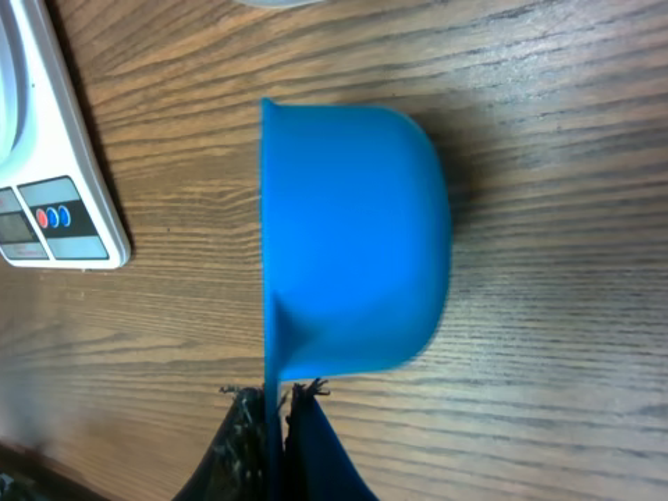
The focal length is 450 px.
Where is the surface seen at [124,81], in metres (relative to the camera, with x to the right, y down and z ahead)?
(-0.109, -0.088, 0.224)

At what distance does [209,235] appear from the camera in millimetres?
235

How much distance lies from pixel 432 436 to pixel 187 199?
0.551ft

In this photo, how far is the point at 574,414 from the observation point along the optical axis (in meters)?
0.178

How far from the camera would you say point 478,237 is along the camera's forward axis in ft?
0.560

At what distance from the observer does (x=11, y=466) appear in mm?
512

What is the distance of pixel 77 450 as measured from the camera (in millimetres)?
435

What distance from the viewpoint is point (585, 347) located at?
167 mm

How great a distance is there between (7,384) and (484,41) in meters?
0.572

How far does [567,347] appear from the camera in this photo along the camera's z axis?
17.0 cm

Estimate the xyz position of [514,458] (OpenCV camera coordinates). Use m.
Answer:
(0.075, 0.087, 0.197)

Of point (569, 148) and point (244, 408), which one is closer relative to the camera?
point (244, 408)

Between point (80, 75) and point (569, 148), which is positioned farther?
point (80, 75)

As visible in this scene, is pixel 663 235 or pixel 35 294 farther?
pixel 35 294

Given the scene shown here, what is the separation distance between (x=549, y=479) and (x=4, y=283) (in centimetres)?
43.4

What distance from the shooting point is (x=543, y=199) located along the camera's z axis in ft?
0.512

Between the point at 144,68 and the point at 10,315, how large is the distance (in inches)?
12.67
